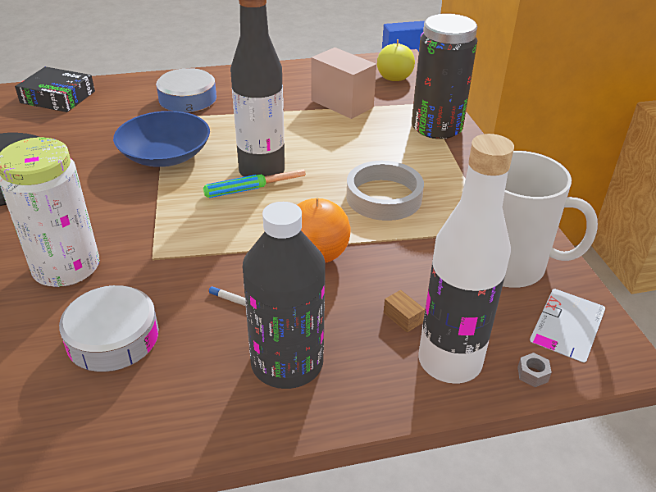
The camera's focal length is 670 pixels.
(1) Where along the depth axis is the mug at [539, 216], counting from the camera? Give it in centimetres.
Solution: 65.0 centimetres
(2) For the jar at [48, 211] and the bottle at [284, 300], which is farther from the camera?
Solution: The jar
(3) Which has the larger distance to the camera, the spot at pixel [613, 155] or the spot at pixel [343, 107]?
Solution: The spot at pixel [613, 155]
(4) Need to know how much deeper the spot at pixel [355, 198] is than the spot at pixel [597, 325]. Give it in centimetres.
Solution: 12.6 centimetres
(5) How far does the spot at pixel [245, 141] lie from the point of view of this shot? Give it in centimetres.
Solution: 81.7 centimetres
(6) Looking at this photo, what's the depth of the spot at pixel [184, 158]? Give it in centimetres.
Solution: 84.7 centimetres
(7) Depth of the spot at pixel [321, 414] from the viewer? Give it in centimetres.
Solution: 58.1 centimetres
